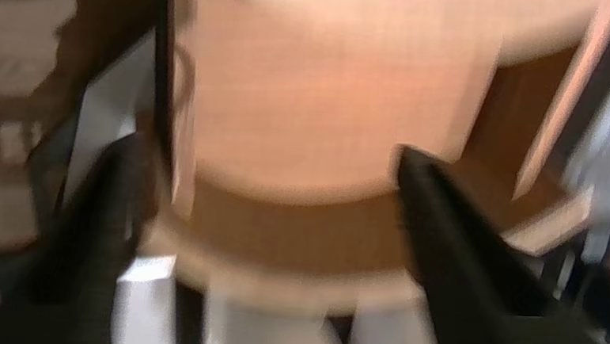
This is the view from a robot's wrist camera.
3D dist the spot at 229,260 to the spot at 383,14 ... 181 mm.
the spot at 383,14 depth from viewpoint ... 283 mm.
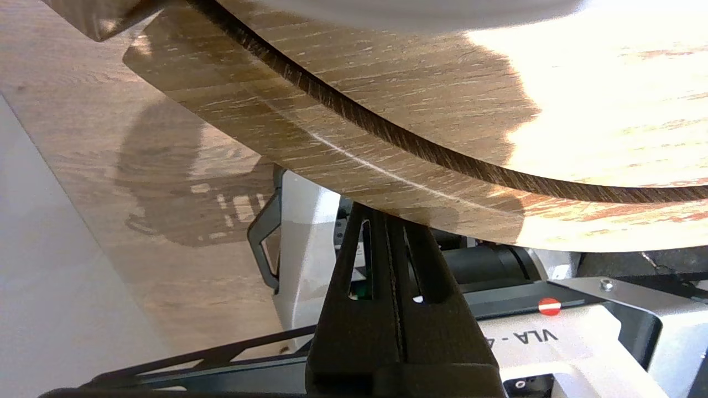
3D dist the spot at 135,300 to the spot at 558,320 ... 1127 mm.
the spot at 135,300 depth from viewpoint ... 1063 mm.
